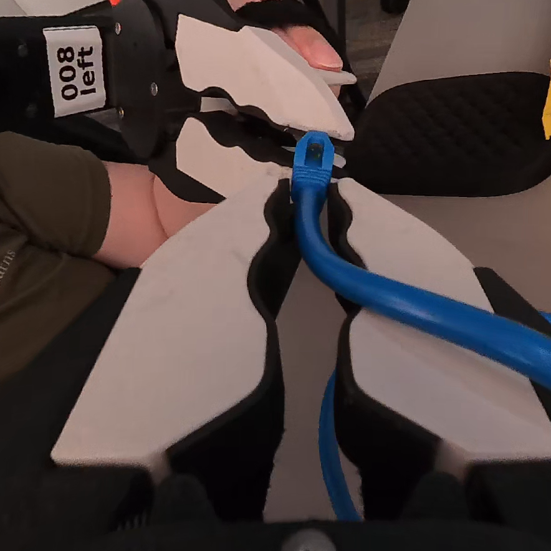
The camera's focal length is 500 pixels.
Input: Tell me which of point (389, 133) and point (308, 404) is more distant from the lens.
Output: point (389, 133)
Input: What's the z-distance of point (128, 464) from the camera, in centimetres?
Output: 6.9 cm
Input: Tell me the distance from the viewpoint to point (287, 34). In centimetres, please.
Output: 19.7 cm
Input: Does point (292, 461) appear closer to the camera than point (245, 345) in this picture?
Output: no
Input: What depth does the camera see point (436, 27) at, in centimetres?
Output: 50.7 cm
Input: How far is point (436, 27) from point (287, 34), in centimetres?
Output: 39.4 cm
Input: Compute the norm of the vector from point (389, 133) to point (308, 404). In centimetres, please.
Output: 23.7 cm
